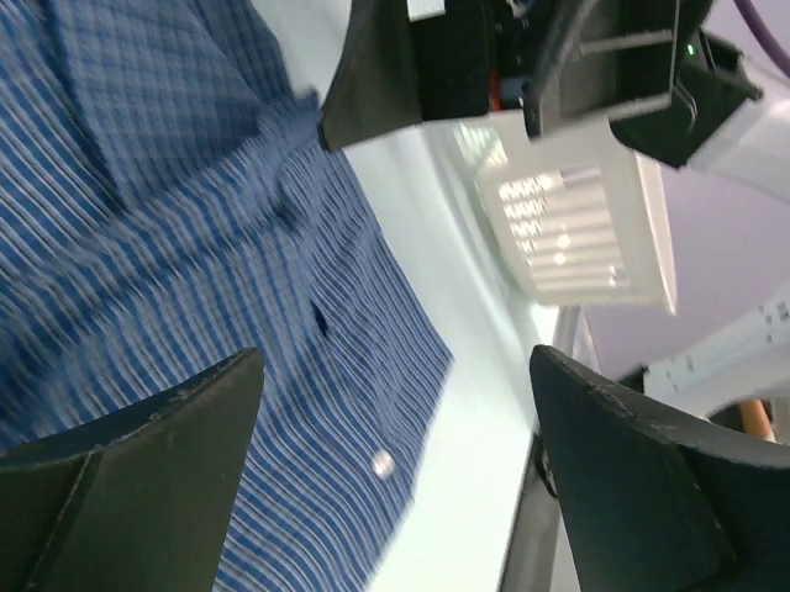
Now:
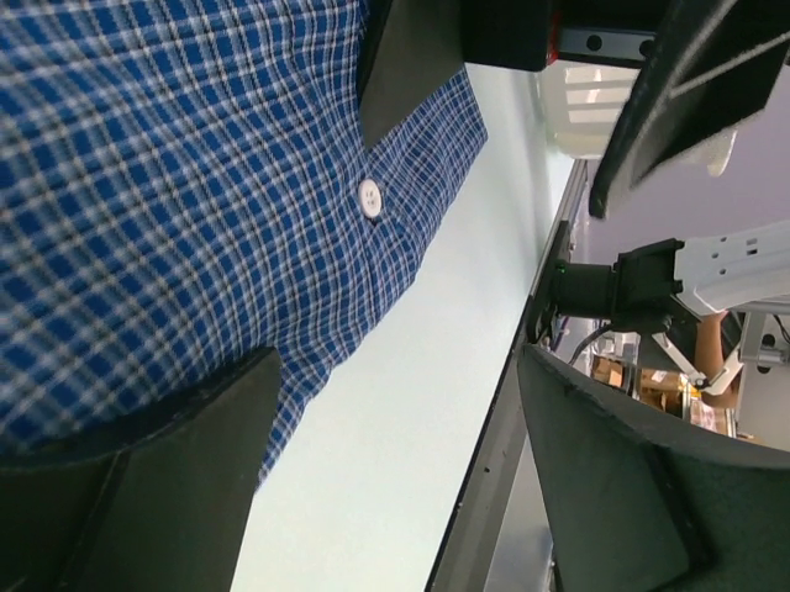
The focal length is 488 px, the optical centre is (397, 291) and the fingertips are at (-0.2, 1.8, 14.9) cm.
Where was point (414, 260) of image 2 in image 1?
[409, 484]
